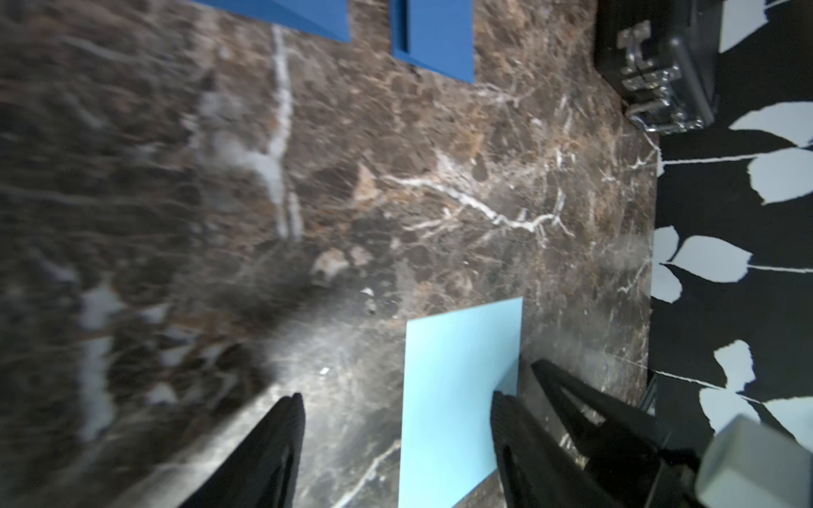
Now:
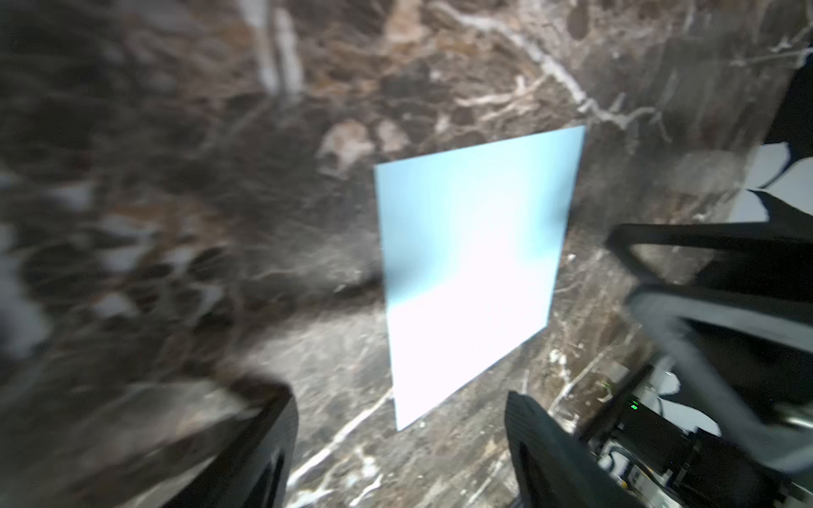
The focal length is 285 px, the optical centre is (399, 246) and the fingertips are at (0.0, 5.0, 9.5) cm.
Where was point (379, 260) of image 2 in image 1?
[355, 345]
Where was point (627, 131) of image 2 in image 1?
[536, 232]
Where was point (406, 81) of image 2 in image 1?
[368, 221]
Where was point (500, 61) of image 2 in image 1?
[430, 201]
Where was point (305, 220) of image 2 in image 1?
[301, 318]
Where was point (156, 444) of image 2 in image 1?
out of view
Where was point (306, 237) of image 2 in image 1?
[301, 331]
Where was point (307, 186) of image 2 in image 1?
[303, 294]
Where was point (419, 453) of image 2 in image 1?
out of view
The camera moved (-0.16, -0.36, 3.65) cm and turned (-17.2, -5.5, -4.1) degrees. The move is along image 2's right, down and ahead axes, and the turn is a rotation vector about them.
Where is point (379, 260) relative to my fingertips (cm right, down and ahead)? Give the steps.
Match in image 1: (355, 345)
Lens distortion: small
Without the rotation = (355, 345) rotated by (17.2, 5.5, 4.1) degrees = (381, 253)
Disparity in y = 253 - 260 = -7 px, too small to triangulate
Depth ≈ 9.7 cm
Right of the camera = (x - centre x) * depth / focal length = (379 - 399) * 9.7 / 285 = -0.7 cm
Down from the camera = (y - centre y) * depth / focal length = (260 - 246) * 9.7 / 285 = 0.5 cm
From the fingertips = (right, down, depth) - fingertips = (-0.7, 0.5, 9.7) - (0.0, 5.0, 9.5) = (-0.7, -4.5, 0.2) cm
Between the fingers? no
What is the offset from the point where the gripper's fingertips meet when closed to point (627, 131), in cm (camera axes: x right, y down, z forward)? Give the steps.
Match in image 1: (536, 232)
Lens distortion: small
Without the rotation = (536, 232) rotated by (17.2, 5.5, 4.1) degrees = (585, 151)
Disparity in x = 585 - 627 = -42 px
Pixels from centre = 585 - 399 = 186 px
Depth = (focal length * move right - pixels from centre * move ahead) / disparity = (285 * (-0.16) - 186 * 3.65) / (-42) = (-45.6 - 678.9) / (-42) = -724.5 / (-42) = 17.2 cm
Right of the camera ≈ 13.8 cm
Down from the camera ≈ -6.6 cm
From the fingertips = (right, down, depth) - fingertips = (13.8, -6.6, 17.2) - (0.0, 5.0, 9.5) = (13.8, -11.6, 7.7) cm
Between the fingers? no
